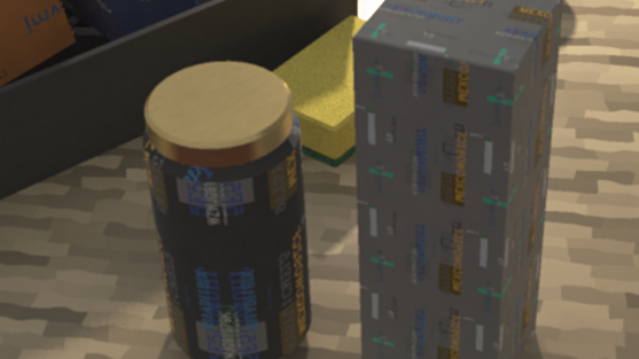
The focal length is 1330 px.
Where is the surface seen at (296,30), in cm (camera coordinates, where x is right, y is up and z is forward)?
(-1.6, 10.3, 92.2)

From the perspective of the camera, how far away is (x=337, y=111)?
83.9 cm

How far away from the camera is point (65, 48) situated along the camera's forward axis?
964 mm

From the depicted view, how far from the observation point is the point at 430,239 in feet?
2.061

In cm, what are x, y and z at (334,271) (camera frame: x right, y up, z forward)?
(0.9, -5.3, 77.0)

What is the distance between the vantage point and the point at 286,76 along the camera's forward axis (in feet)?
2.863

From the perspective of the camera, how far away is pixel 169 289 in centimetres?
69.5

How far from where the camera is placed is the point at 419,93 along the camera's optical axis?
0.580m

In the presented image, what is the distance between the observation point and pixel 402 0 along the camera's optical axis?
23.57 inches

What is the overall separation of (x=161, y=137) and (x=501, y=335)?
192mm

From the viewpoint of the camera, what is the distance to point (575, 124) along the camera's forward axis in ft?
2.860

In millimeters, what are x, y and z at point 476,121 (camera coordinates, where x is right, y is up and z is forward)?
(68, 25, 575)

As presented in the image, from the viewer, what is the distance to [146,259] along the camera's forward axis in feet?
2.574
